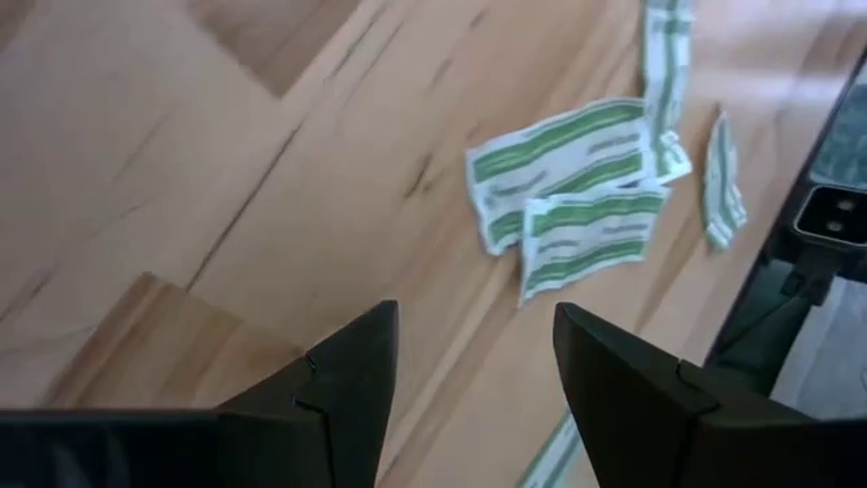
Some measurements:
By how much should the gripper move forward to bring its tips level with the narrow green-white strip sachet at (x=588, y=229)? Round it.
5 centimetres
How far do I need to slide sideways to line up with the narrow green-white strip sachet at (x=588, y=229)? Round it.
right by 4 centimetres
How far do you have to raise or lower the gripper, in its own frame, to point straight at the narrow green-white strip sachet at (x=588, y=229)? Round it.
up by 1 centimetre
